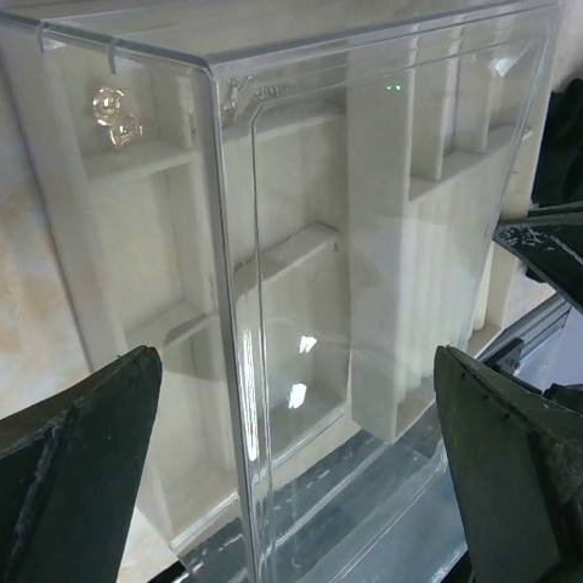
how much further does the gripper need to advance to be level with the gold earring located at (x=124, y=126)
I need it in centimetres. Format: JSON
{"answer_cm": 7.3}
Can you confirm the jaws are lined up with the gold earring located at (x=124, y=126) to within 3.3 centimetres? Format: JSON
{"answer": false}
